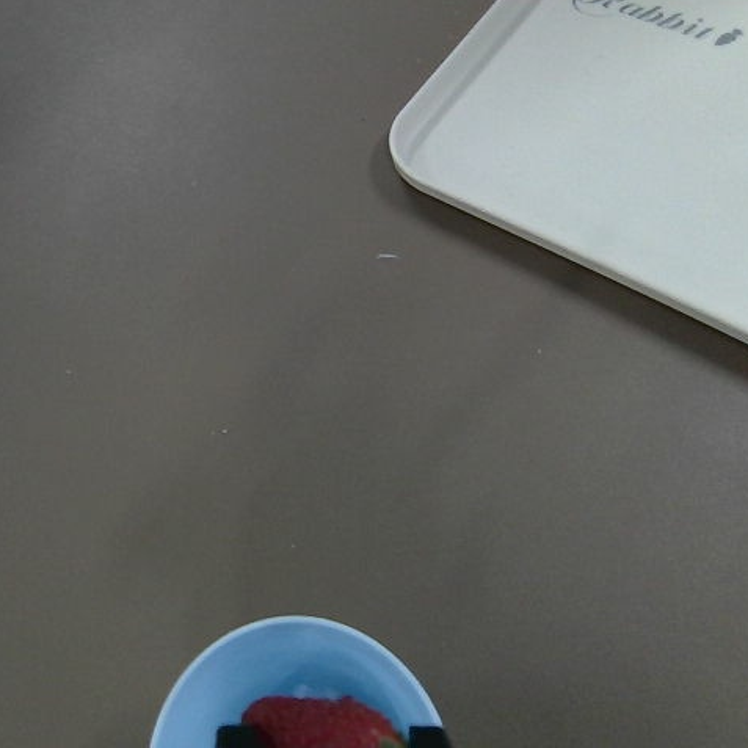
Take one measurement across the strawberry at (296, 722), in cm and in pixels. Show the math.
True size ≈ 3.0 cm
Endpoints: (243, 722), (389, 722)
Apparent size = 389 - 243 = 146 px
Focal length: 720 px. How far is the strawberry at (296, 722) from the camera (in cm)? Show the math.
Distance = focal length × true size / apparent size = 720 × 3.0 / 146 = 14.8 cm
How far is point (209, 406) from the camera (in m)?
0.321
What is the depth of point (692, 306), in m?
0.306
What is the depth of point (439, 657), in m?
0.263
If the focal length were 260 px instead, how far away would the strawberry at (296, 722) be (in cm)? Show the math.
Distance = focal length × true size / apparent size = 260 × 3.0 / 146 = 5.3 cm
